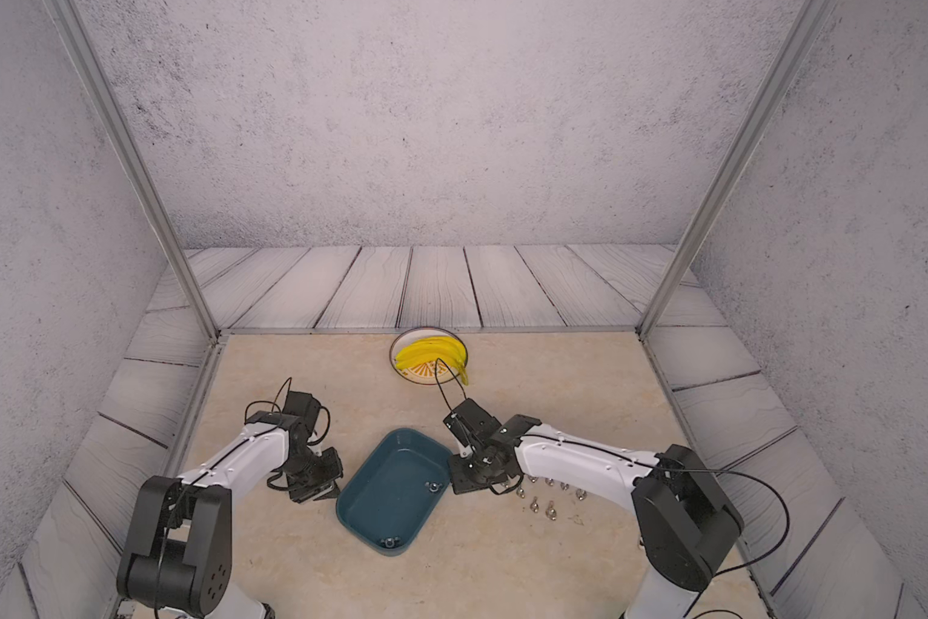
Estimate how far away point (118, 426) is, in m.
0.870
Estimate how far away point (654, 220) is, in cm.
102.6
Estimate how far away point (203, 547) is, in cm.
45.2
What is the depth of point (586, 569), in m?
0.843
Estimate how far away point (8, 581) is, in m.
0.631
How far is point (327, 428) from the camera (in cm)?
81.0
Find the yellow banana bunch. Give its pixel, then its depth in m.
(449, 350), 1.119 m
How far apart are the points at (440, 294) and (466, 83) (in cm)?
48.6
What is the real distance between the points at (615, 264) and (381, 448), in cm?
72.9
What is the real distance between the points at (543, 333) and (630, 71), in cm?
60.6
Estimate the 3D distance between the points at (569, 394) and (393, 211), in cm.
59.9
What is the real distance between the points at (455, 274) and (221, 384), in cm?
64.7
